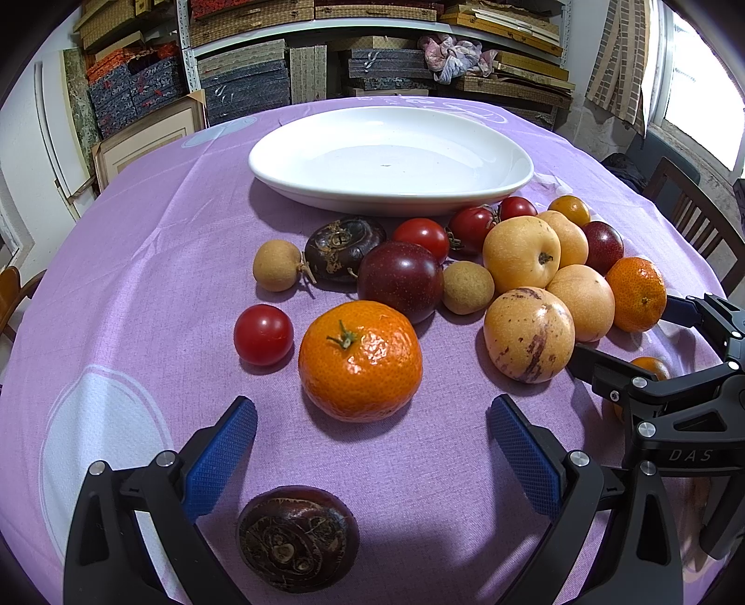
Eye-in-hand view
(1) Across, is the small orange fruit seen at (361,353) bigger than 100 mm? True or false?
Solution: False.
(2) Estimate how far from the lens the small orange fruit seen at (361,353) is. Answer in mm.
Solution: Around 89 mm.
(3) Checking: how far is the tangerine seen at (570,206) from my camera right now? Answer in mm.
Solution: Around 166 mm.
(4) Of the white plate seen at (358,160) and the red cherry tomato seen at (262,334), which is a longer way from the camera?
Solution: The white plate.
